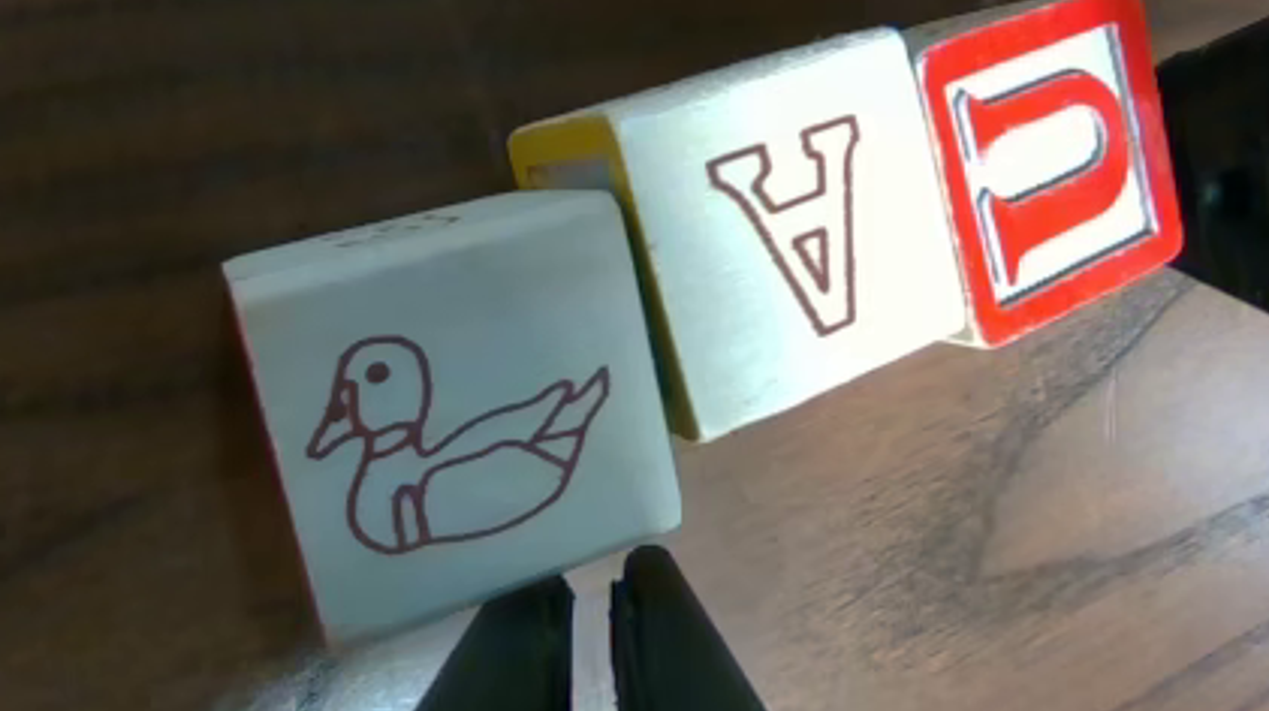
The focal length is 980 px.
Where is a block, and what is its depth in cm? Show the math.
Location: (441, 323)
Opposite edges: (275, 454), (652, 357)
Size in the image = √((652 − 275)² + (454 − 357)²) = 389 px
Real size ≈ 2.9 cm
Distance from the camera = focal length × real size ÷ size in the image = 980 × 2.9 ÷ 389 = 7.3 cm
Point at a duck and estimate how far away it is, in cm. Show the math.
Location: (447, 486)
Opposite edges: (313, 433), (573, 471)
Size in the image = √((573 − 313)² + (471 − 433)²) = 263 px
Real size ≈ 2.0 cm
Distance from the camera = focal length × real size ÷ size in the image = 980 × 2.0 ÷ 263 = 7.5 cm
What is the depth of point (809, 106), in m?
0.085
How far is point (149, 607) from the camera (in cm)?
9.4
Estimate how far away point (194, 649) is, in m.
0.096
